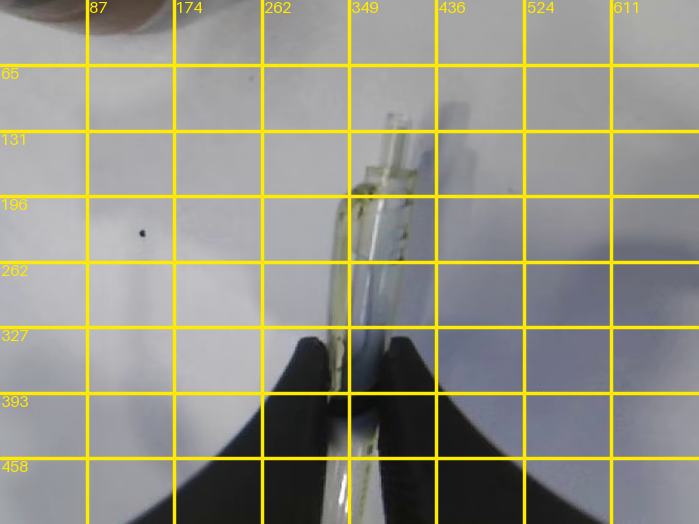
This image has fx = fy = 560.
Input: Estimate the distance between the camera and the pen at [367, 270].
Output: approximately 12.3 cm
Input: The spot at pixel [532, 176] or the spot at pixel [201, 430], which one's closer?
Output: the spot at pixel [532, 176]
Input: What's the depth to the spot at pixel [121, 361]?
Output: approximately 15.9 cm
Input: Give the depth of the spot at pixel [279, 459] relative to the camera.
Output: approximately 7.6 cm
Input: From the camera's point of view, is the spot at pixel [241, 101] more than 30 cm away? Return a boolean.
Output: false
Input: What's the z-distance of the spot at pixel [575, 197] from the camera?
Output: approximately 12.6 cm
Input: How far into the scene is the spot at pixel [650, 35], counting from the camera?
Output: approximately 11.7 cm
